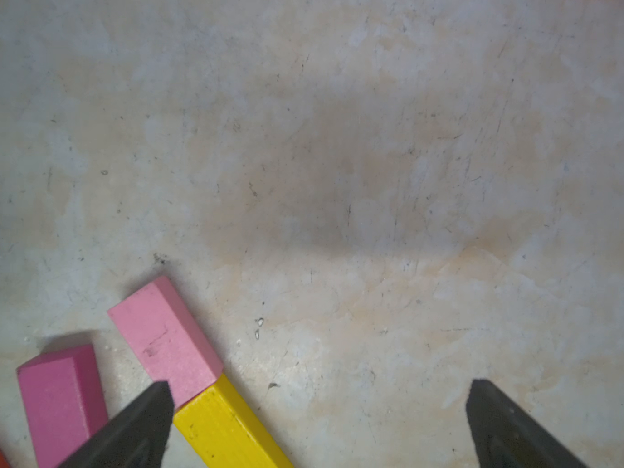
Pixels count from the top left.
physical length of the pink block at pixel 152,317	6 cm
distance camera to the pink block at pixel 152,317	15 cm
